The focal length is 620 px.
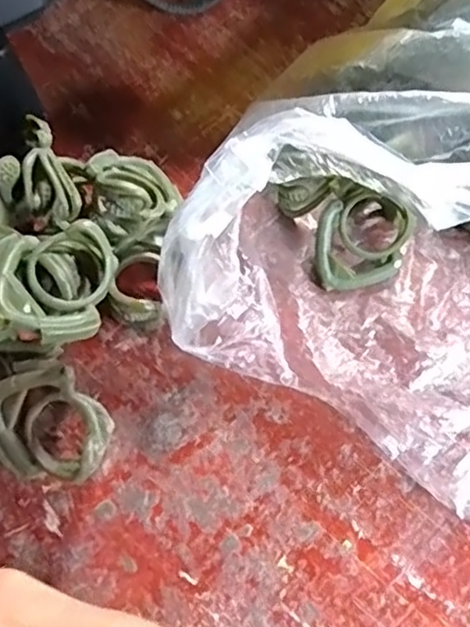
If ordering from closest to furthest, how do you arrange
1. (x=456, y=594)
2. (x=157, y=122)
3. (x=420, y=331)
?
1. (x=456, y=594)
2. (x=420, y=331)
3. (x=157, y=122)

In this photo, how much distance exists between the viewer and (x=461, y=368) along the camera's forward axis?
0.198m

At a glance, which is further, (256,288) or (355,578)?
(256,288)

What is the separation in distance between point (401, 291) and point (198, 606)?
11.5 cm

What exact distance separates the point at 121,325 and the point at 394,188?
98 mm

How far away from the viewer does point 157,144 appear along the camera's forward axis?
231 mm

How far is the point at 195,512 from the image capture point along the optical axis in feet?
0.617

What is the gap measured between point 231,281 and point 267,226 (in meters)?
0.050

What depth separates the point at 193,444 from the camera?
0.194 metres

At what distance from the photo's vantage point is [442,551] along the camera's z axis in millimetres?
183

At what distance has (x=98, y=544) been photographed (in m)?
0.186

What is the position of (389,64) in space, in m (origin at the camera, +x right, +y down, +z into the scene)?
(0.049, -0.079, 0.192)

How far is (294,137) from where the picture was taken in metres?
0.168

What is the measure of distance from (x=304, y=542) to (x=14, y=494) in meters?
0.087

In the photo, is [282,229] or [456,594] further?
[282,229]

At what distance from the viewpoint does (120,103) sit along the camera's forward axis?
0.236 metres

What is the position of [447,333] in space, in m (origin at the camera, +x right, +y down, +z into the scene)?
(0.070, 0.007, 0.202)

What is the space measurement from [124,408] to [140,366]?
0.014 meters

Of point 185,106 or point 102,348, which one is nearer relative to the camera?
point 102,348

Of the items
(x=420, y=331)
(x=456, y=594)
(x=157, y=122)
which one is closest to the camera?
(x=456, y=594)

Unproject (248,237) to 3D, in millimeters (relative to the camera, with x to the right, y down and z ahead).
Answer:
(5, -26, 213)

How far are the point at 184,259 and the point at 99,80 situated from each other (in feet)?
0.346

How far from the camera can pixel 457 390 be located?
197 millimetres
